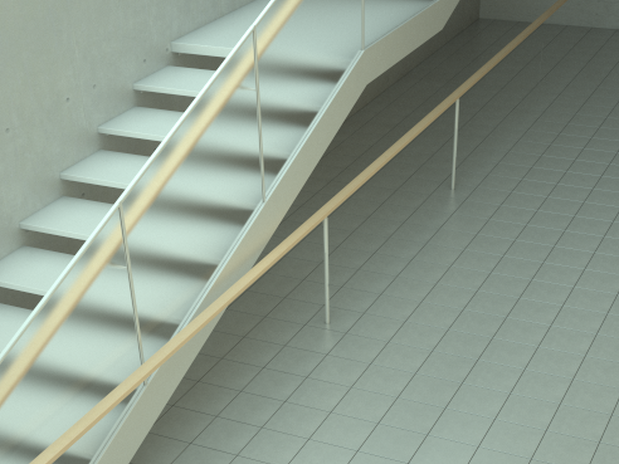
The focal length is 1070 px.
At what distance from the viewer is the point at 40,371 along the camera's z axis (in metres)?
4.95

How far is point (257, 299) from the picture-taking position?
26.6ft

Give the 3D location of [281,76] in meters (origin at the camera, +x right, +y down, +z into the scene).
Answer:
(-0.17, -0.89, 6.79)

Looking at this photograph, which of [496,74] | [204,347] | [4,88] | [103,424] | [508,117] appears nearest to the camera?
[103,424]

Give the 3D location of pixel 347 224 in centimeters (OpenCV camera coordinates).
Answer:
(32, -4, 931)

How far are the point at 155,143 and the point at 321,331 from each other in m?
2.02

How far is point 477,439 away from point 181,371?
182 cm

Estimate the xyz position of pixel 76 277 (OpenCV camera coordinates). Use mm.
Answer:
(-1101, 221, 5120)

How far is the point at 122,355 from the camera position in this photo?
5559 mm

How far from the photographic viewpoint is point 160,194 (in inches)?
225

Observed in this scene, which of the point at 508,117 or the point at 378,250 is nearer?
the point at 378,250

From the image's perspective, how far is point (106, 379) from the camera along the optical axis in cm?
544

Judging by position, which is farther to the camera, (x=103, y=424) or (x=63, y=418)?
(x=103, y=424)

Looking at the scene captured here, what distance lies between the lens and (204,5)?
29.1ft

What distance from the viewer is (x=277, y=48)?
264 inches

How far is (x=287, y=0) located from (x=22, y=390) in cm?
302

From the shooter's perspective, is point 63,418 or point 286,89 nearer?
point 63,418

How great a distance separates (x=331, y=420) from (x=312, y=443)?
272 millimetres

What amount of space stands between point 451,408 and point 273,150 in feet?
6.34

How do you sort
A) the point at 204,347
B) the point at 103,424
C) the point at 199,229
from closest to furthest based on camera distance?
1. the point at 103,424
2. the point at 199,229
3. the point at 204,347

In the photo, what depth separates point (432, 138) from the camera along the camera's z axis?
11165 mm

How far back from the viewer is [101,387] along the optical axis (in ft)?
17.8

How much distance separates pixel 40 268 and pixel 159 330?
4.39ft
